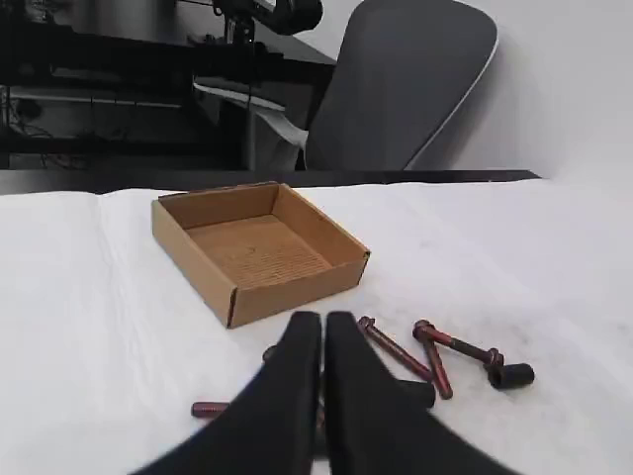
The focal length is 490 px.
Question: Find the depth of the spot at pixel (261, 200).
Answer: 54.0 centimeters

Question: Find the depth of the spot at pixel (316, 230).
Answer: 51.0 centimeters

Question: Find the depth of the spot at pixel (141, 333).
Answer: 35.8 centimeters

